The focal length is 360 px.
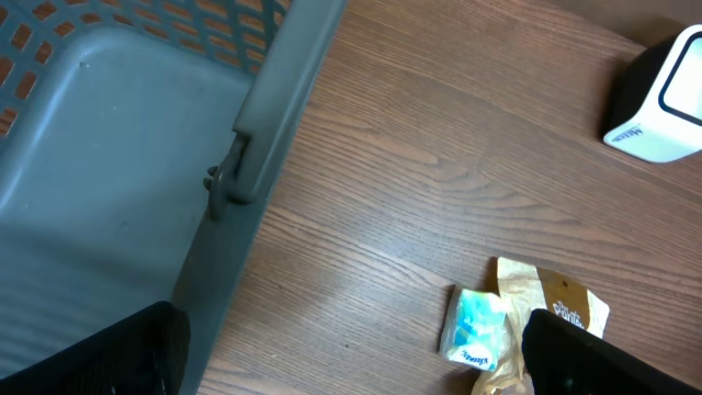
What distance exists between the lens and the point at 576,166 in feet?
1.392

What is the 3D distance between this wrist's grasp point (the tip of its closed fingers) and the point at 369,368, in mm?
305

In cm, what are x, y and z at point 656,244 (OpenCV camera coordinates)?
(36.5, 5.4, 42.3)

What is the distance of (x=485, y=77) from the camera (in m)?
0.426

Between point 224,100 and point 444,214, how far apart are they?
0.860 feet

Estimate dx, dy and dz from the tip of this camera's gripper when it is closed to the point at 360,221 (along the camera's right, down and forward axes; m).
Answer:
(0.009, -0.010, 0.290)

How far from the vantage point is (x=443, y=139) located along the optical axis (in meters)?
0.409

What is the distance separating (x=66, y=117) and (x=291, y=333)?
0.300 metres

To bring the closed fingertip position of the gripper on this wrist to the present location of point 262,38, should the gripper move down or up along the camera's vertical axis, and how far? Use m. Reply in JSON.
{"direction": "up", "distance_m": 0.164}

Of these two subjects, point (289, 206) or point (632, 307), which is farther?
point (632, 307)

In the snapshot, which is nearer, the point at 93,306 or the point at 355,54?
the point at 93,306

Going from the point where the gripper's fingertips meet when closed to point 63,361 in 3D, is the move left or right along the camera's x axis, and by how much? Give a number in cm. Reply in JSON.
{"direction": "left", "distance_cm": 5.0}

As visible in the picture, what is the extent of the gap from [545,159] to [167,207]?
0.418 meters

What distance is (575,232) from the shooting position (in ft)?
1.354

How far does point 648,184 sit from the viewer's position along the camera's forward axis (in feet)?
1.419

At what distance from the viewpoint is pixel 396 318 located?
37.6cm

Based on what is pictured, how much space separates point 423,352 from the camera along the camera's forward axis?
374 millimetres

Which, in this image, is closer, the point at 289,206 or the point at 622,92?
the point at 289,206

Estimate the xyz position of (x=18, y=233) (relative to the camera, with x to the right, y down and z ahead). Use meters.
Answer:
(-0.300, 0.031, 0.316)

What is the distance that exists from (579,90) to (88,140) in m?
0.549

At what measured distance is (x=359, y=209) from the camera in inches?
15.23

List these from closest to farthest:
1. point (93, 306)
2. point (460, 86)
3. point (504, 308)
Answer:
point (93, 306), point (504, 308), point (460, 86)

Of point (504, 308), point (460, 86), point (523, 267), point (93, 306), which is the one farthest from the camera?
point (460, 86)

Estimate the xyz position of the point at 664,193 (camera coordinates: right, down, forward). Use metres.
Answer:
(0.383, -0.006, 0.433)

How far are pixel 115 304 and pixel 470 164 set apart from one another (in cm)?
38.5

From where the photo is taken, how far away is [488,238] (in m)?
0.399

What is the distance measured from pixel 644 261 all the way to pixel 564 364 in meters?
0.454
